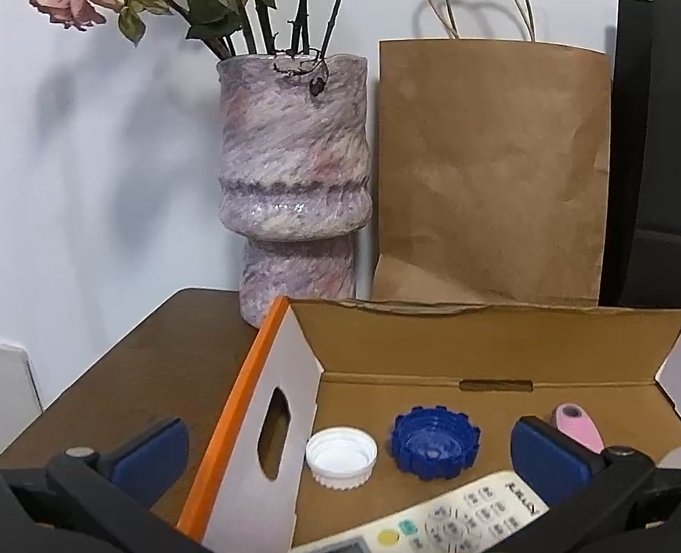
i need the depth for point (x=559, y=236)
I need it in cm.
approx. 40.3 centimetres
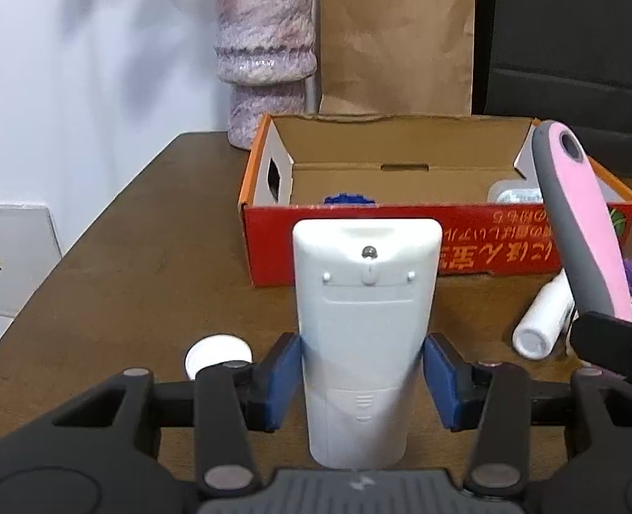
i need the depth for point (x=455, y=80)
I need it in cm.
approx. 54.8 centimetres
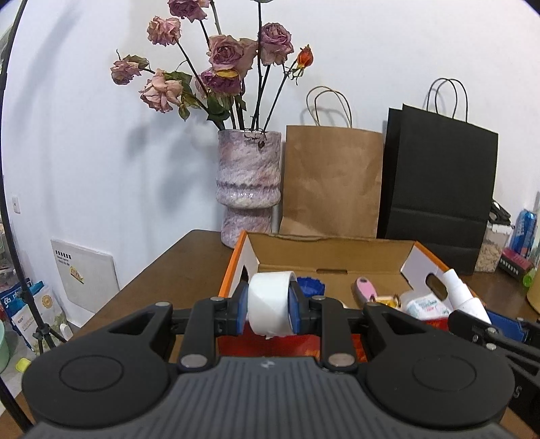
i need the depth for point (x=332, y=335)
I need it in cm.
approx. 7.3 centimetres
